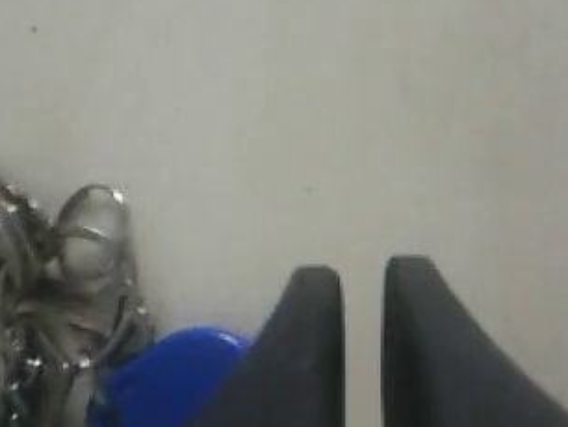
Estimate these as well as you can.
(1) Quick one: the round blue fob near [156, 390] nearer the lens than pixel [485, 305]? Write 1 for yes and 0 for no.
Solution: 0
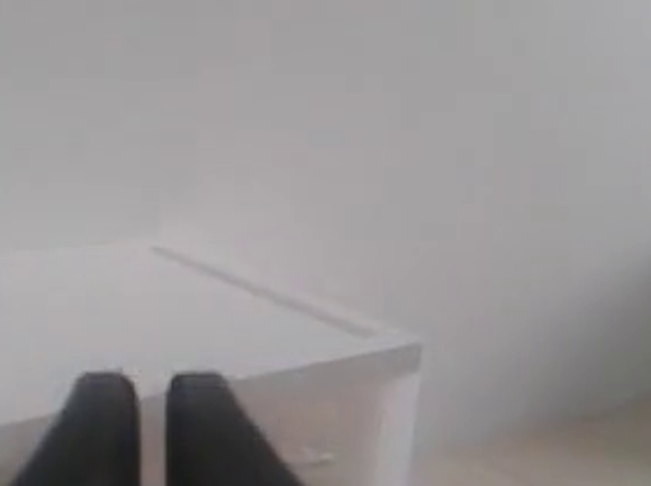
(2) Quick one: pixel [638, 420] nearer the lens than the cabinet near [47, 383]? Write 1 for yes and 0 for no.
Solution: 0
